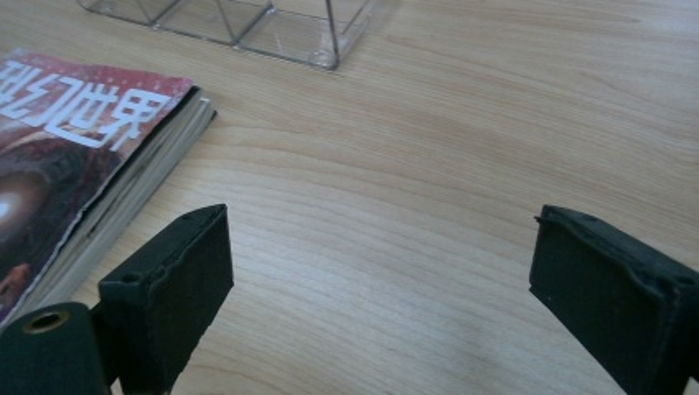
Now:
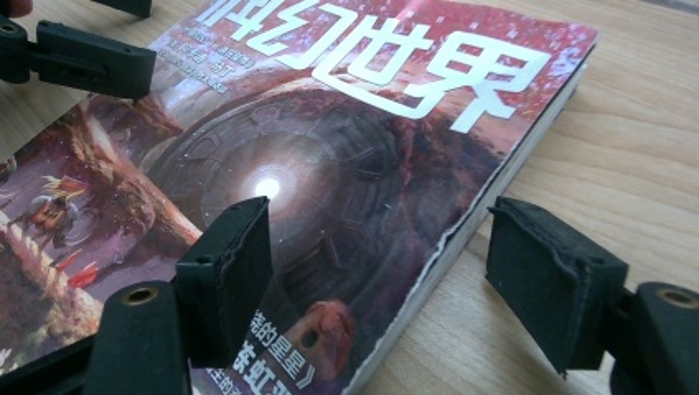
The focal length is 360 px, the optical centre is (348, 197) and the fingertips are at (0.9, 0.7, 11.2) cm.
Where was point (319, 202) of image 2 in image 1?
[32, 211]
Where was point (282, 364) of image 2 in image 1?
out of view
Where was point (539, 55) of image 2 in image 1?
[166, 98]
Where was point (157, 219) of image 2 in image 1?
out of view
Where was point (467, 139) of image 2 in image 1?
[114, 154]
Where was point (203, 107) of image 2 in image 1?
out of view
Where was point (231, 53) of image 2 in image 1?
out of view
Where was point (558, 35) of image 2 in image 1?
[177, 85]
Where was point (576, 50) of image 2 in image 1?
[181, 93]
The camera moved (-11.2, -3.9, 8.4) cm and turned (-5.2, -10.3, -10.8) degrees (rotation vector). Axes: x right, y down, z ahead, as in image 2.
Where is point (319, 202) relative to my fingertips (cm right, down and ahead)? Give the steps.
Match in image 1: (32, 211)
Lens distortion: small
Without the rotation = (32, 211) rotated by (5.2, 10.3, 10.8) degrees = (135, 132)
Disparity in x = 135 - 319 = -184 px
Pixels from centre = 135 - 348 = -213 px
Depth = (focal length * move right - pixels from centre * move ahead) / disparity = (360 * (-11.2) - (-213) * 8.4) / (-184) = (-4032 - (-1789.2)) / (-184) = -2242.8 / (-184) = 12.2 cm
Right of the camera = (x - centre x) * depth / focal length = (319 - 348) * 12.2 / 360 = -1.0 cm
Down from the camera = (y - centre y) * depth / focal length = (202 - 197) * 12.2 / 360 = 0.2 cm
Offset = (right, down, depth) - fingertips = (-1.0, 0.2, 12.2) - (0.9, 0.7, 11.2) = (-1.9, -0.5, 1.0) cm
Between the fingers? maybe
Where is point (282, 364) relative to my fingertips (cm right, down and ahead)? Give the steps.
Match in image 1: out of view, so can't triangulate
Depth by eye ≈ 9.5 cm
Right of the camera = (x - centre x) * depth / focal length = (282 - 348) * 9.5 / 360 = -1.7 cm
Down from the camera = (y - centre y) * depth / focal length = (364 - 197) * 9.5 / 360 = 4.4 cm
Offset = (right, down, depth) - fingertips = (-1.7, 4.4, 9.5) - (0.9, 0.7, 11.2) = (-2.6, 3.7, -1.7) cm
Between the fingers? no
